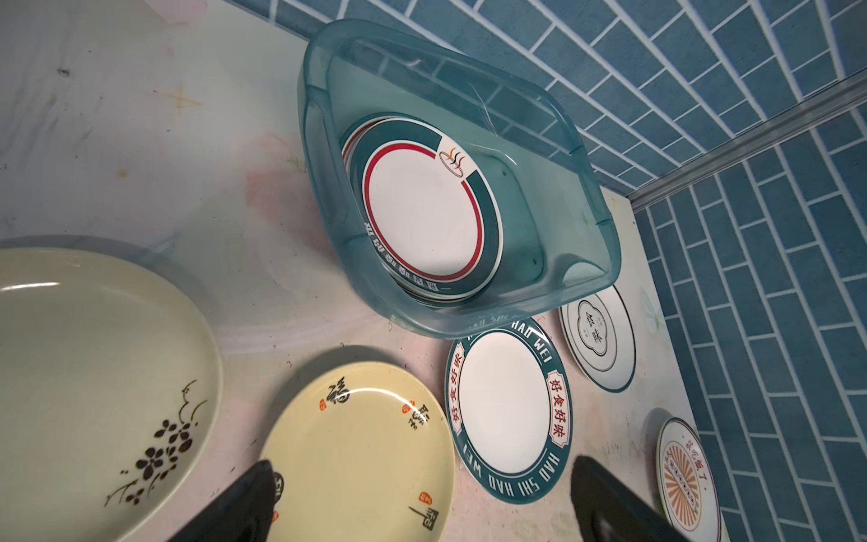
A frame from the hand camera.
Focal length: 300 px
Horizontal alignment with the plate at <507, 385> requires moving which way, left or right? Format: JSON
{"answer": "right"}
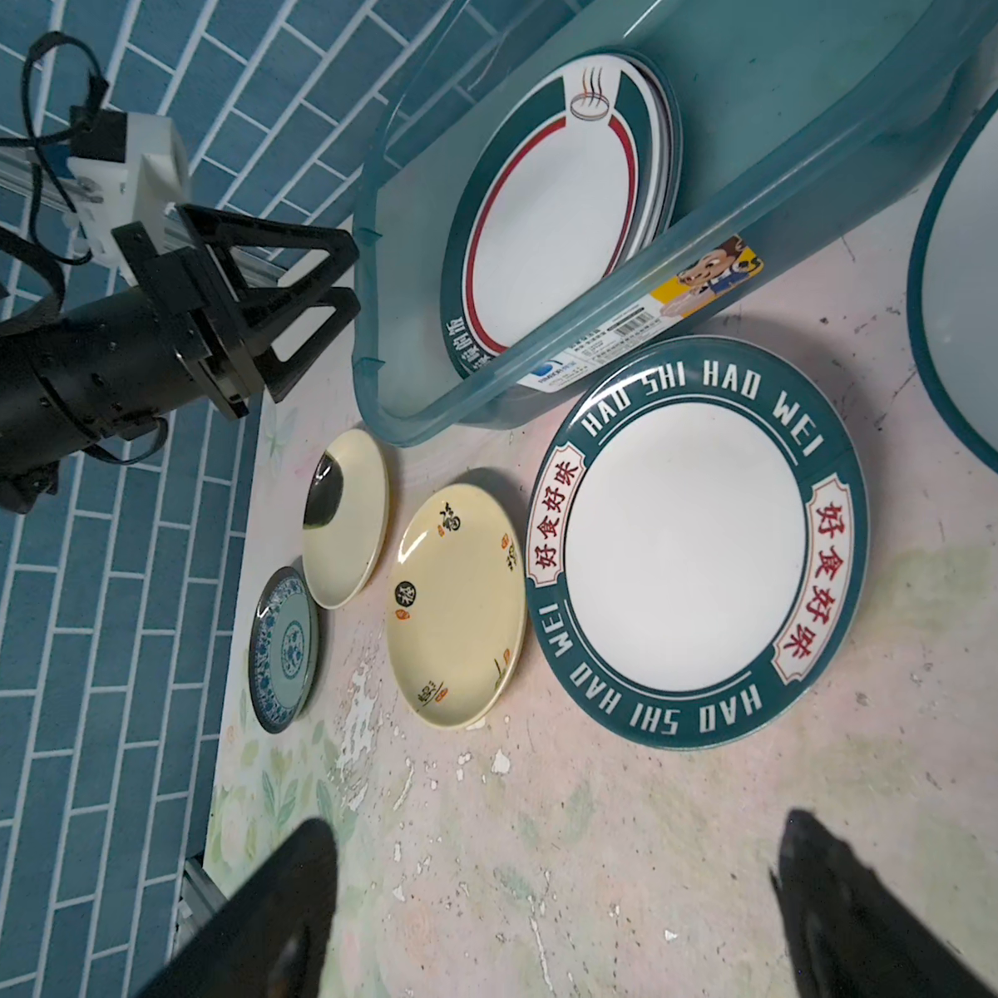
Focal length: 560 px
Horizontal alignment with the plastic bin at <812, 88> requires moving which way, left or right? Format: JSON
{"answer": "right"}
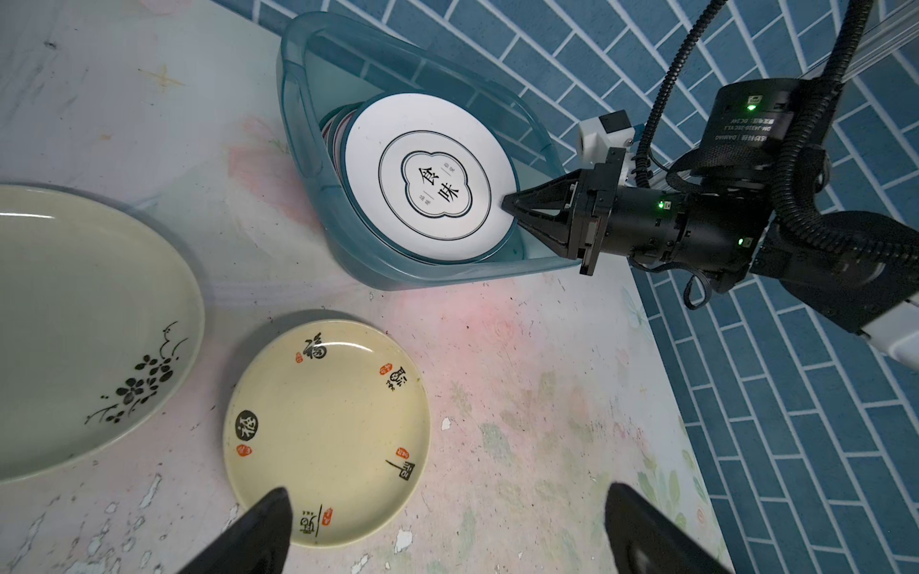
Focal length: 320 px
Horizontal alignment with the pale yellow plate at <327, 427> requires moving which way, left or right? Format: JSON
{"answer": "left"}
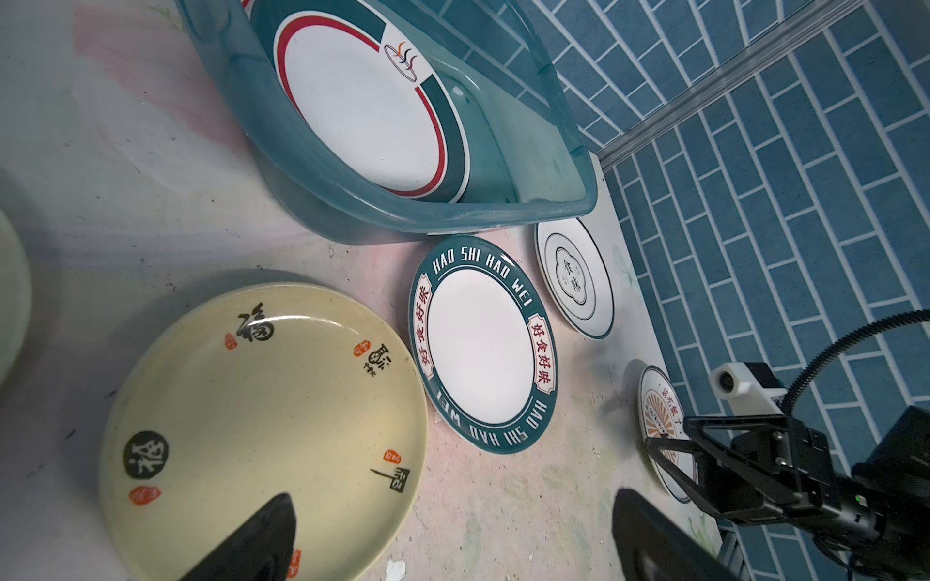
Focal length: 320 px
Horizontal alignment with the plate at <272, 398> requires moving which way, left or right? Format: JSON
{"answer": "left"}
